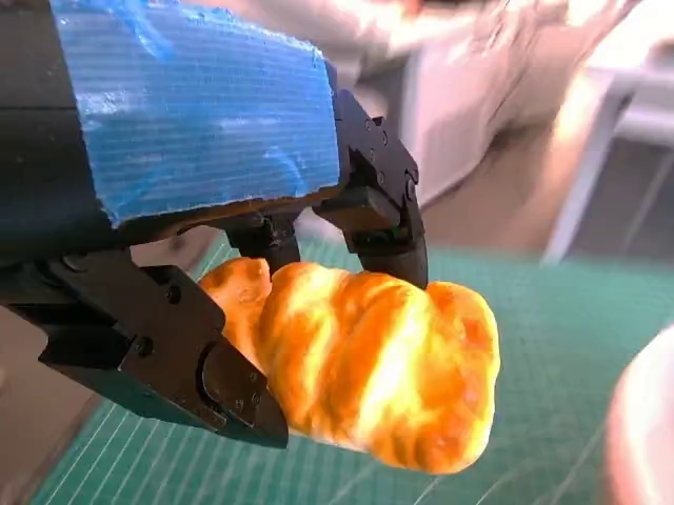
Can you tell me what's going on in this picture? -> A black robotic gripper with blue tape on it is holding a golden-orange, bread-like object above a green surface marked with pale lines, with a blurry room behind.
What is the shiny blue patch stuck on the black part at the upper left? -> It looks like strips of blue tape stuck onto the gripper.
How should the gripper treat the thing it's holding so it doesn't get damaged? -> Hold it with a light, steady grip, since squeezing too hard could crush or dent it.
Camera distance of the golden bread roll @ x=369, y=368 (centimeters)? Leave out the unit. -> 10.4
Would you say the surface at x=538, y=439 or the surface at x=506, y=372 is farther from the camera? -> surface at x=506, y=372
